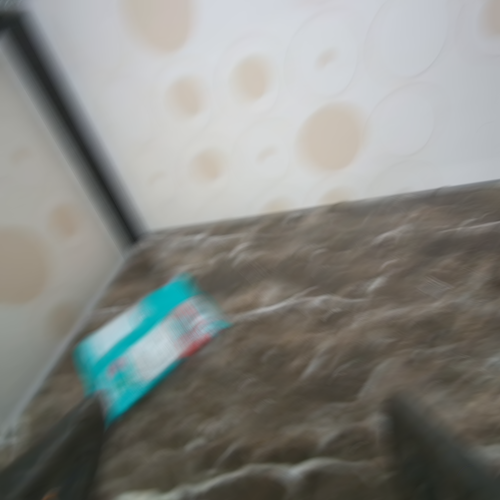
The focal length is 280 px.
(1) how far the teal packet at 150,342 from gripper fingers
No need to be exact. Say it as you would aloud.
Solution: two hundred sixty-one millimetres
